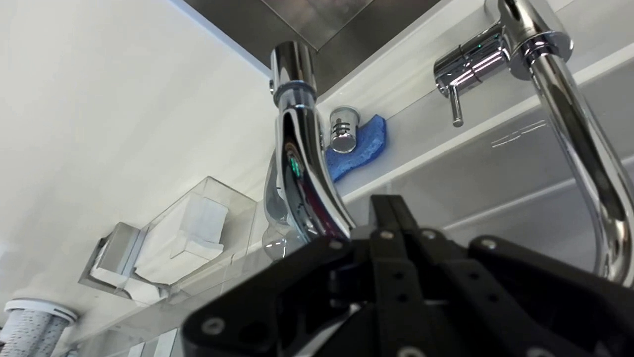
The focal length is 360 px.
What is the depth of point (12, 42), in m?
0.484
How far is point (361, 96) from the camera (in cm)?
52.6
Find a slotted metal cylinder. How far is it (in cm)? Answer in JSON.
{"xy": [344, 130], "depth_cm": 51.9}
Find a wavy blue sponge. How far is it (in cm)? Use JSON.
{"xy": [364, 144], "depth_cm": 52.1}
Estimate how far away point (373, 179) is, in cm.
50.1
